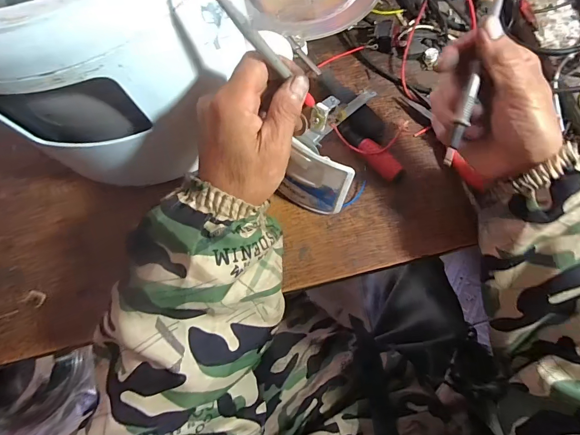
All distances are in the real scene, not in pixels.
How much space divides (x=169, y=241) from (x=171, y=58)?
13.6 cm

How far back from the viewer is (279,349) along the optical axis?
61.3 centimetres

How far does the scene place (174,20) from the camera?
0.249m

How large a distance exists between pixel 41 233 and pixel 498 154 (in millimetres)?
448

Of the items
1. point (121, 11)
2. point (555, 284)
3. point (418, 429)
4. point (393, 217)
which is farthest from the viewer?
point (418, 429)

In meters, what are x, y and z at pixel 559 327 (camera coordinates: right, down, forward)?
(0.242, 0.098, 0.292)

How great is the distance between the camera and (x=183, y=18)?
9.98 inches

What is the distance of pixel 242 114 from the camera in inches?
10.04

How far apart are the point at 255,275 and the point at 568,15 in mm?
485

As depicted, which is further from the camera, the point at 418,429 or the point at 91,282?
the point at 418,429

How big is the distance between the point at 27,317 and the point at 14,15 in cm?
27.9

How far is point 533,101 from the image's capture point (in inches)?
8.93

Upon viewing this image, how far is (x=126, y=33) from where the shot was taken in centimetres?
23.7

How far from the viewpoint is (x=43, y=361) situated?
0.931 metres

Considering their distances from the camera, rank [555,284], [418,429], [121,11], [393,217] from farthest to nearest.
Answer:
1. [418,429]
2. [393,217]
3. [555,284]
4. [121,11]

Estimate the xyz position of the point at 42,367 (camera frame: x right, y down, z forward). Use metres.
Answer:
(-0.576, 0.351, 0.937)

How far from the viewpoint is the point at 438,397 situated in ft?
1.618

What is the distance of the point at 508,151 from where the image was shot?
0.257m

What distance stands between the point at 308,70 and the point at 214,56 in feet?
0.474

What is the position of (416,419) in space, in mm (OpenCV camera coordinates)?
(171, 270, 467)

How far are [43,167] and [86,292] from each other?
14.1 cm

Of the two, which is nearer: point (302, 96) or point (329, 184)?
point (302, 96)

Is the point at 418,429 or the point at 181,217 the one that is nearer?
the point at 181,217
